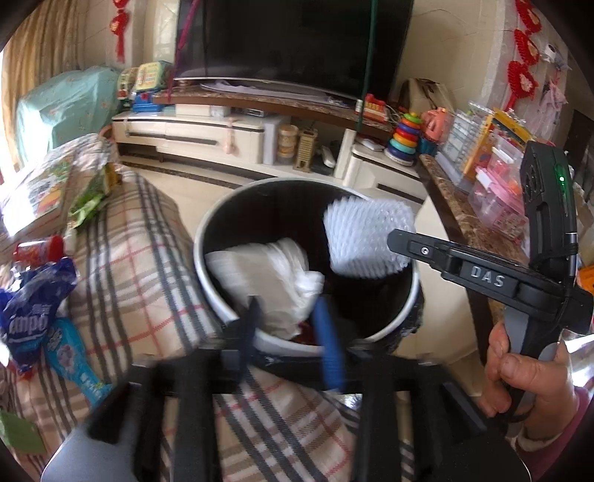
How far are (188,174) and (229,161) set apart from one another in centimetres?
26.9

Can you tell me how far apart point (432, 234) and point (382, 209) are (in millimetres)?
565

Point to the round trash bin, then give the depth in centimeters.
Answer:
(201, 245), 17.7 centimeters

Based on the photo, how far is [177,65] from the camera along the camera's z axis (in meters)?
0.91

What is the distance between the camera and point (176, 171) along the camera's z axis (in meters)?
1.18

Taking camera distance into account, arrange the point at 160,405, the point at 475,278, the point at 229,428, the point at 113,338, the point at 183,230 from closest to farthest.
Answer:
the point at 160,405
the point at 475,278
the point at 229,428
the point at 113,338
the point at 183,230

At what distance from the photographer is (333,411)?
0.13 metres

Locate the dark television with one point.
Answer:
[293,37]

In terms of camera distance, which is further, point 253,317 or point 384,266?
point 384,266

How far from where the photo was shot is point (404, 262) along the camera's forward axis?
18.8 cm

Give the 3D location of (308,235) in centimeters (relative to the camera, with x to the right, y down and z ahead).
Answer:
(3.0, -1.2, 30.3)

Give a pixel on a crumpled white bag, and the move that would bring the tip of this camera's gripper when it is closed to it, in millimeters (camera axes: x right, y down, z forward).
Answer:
[275, 274], offset (-8, -11, 46)

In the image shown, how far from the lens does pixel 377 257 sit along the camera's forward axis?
0.19 meters

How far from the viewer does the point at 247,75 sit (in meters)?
0.96

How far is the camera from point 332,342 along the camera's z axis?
0.09 meters

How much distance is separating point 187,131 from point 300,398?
1269mm

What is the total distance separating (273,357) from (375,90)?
1118 millimetres

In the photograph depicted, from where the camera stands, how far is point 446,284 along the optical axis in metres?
0.48

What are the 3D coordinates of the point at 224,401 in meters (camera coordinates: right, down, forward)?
(-0.040, 0.103, 0.120)

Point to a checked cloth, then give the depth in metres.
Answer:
(141, 252), 0.182 metres

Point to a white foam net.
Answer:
[366,237]

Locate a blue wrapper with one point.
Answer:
(30, 315)

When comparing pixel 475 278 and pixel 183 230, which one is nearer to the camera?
pixel 475 278
